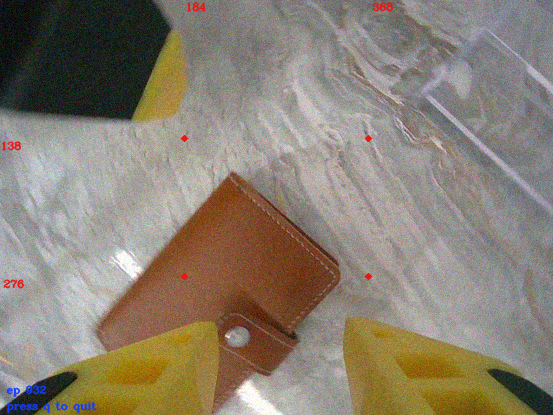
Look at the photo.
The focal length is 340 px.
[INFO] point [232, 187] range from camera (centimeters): 16.0
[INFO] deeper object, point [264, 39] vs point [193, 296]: point [264, 39]
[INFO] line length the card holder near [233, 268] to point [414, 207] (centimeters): 9.6
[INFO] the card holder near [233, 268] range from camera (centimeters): 15.5
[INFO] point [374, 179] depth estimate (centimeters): 17.6
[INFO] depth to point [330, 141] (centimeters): 17.9
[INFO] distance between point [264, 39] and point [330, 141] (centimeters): 6.8
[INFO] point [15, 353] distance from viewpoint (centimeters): 18.7
